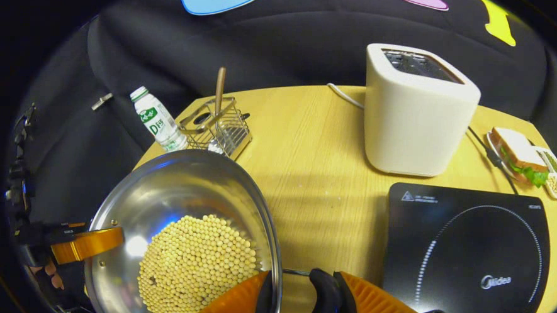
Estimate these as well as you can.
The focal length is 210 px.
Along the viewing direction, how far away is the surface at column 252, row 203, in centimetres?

16.2 cm

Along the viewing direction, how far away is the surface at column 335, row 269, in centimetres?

19.9 cm

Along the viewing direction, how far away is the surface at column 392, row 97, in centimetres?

18.6 cm

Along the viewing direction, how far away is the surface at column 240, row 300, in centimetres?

8.6 cm

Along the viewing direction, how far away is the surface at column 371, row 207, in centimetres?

24.8 cm

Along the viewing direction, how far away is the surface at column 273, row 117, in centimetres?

48.2 cm

